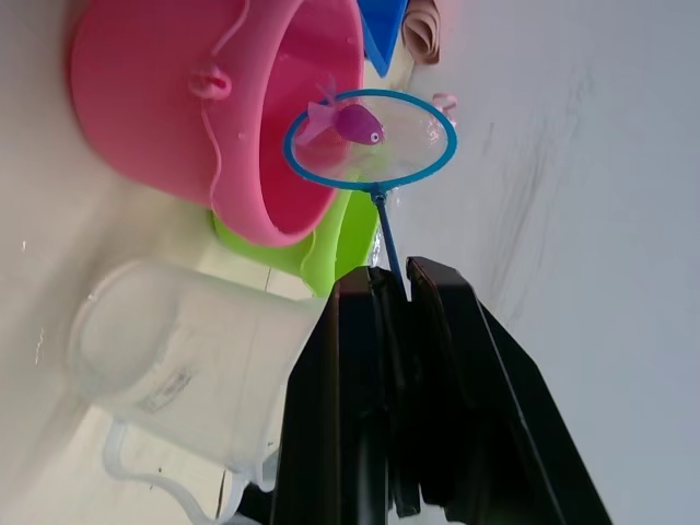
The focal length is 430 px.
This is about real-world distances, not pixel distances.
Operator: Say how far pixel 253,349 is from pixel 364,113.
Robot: ~11.5 cm
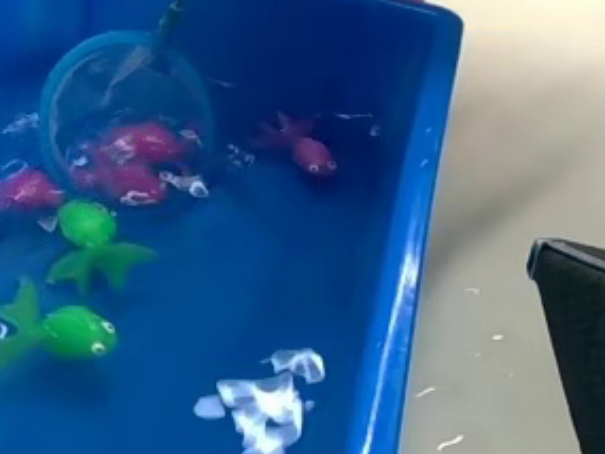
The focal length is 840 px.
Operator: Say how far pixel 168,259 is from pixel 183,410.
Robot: ~6.0 cm
